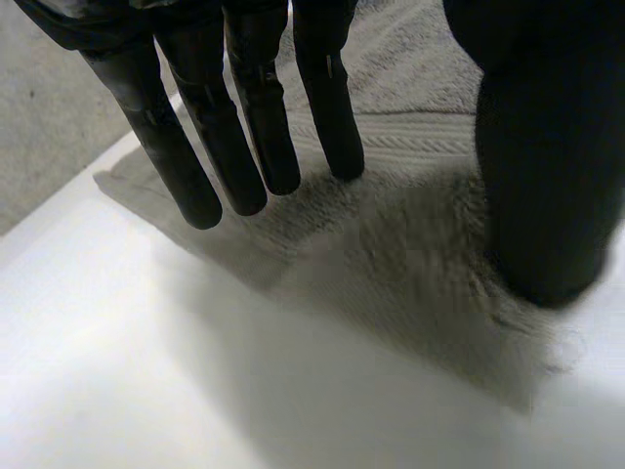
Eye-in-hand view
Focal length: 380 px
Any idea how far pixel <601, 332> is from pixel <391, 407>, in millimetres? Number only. 49
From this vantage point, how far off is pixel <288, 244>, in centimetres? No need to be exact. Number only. 15
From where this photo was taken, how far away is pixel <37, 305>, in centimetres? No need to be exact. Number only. 24
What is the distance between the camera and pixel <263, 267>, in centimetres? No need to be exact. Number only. 15
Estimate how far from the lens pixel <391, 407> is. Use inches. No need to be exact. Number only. 4
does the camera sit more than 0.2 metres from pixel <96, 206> Yep.
